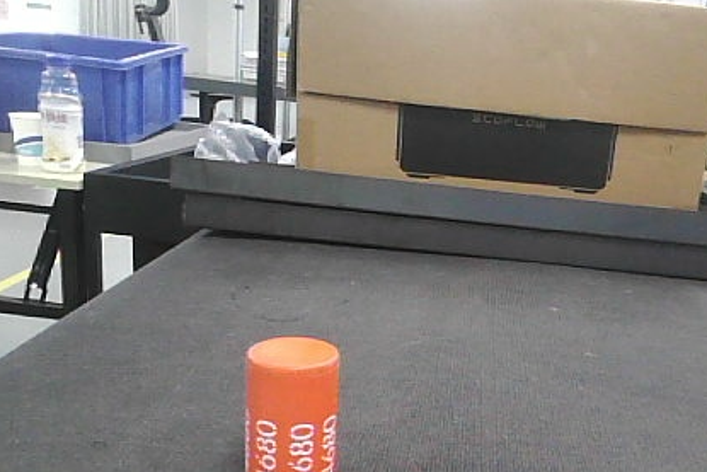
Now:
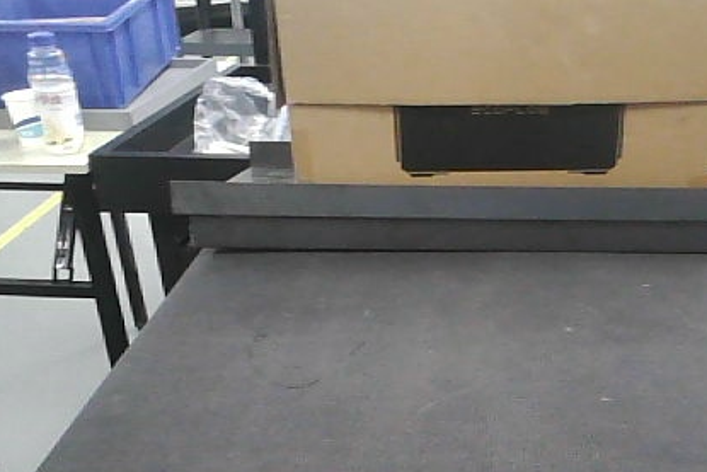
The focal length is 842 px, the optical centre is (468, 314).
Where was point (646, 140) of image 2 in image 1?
[635, 165]
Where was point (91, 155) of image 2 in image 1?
[86, 174]
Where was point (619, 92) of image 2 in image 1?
[613, 113]
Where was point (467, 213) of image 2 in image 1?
[459, 215]
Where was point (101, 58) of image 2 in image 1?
[110, 96]
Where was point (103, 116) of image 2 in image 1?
[103, 149]
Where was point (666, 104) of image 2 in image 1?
[657, 131]
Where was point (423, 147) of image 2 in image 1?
[423, 148]
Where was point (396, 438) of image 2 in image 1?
[377, 360]
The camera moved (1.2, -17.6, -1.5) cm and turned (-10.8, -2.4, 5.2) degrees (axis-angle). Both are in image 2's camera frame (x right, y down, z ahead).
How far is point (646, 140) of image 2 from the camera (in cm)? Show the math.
Match in image 1: (635, 165)
Lens distortion: small
Without the rotation = (635, 165) rotated by (10.8, 2.4, -5.2) degrees = (660, -26)
Disparity in y = -26 - 140 = -166 px
Pixels from centre = -26 - 314 = -340 px
Depth = (focal length * move down - pixels from centre * move ahead) / disparity = (842 * (-17.6) - (-340) * (-1.5)) / (-166) = (-14819.2 - 510) / (-166) = -15329.2 / (-166) = 92.3 cm
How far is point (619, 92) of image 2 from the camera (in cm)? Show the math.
Match in image 1: (613, 113)
Lens distortion: small
Without the rotation = (613, 113) rotated by (10.8, 2.4, -5.2) degrees = (633, -83)
Disparity in y = -83 - 92 = -175 px
Pixels from centre = -83 - 314 = -397 px
Depth = (focal length * move down - pixels from centre * move ahead) / disparity = (842 * (-17.6) - (-397) * (-1.5)) / (-175) = (-14819.2 - 595.5) / (-175) = -15414.7 / (-175) = 88.1 cm
